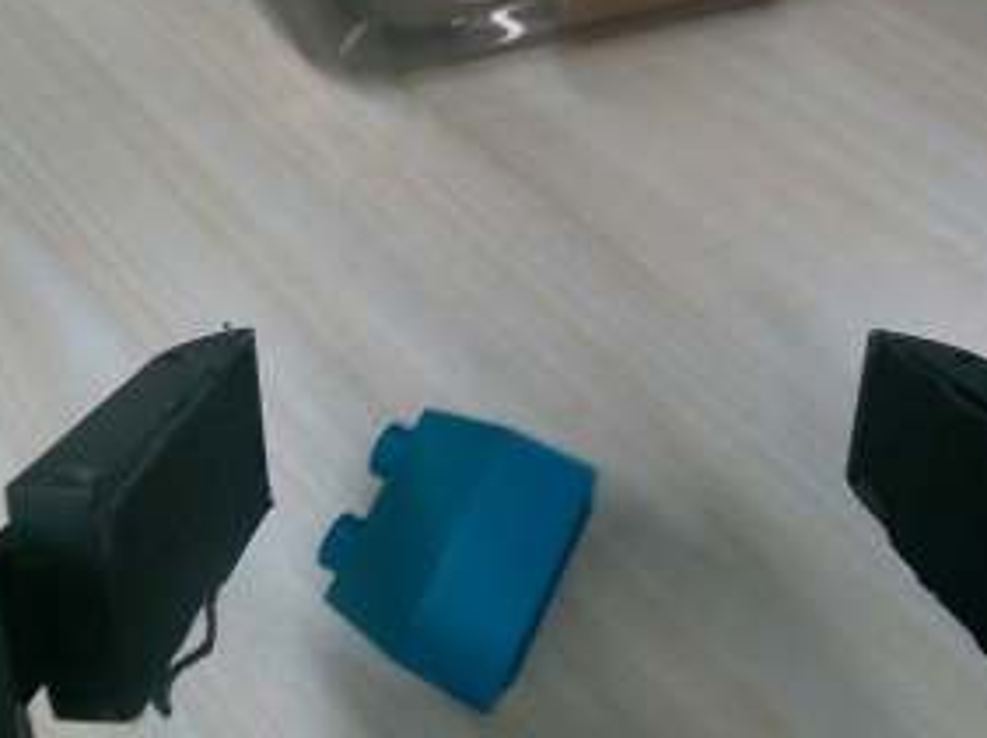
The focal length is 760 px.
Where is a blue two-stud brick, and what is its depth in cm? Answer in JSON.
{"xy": [460, 550], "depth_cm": 9.5}
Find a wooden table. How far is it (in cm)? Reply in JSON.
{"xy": [803, 215], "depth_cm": 14.0}
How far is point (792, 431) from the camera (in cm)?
12.6
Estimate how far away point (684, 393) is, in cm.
13.0
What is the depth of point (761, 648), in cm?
11.5
